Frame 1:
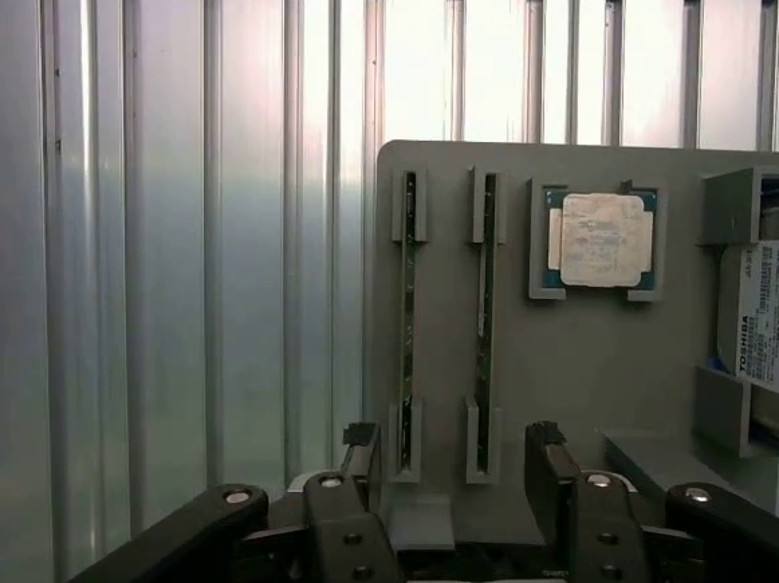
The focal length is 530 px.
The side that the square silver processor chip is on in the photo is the right.
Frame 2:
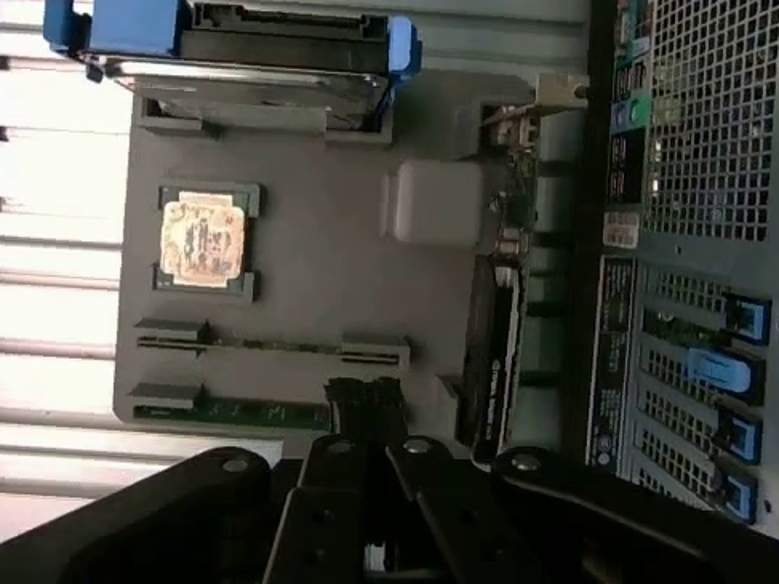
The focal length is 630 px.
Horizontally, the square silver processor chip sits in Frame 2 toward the left.
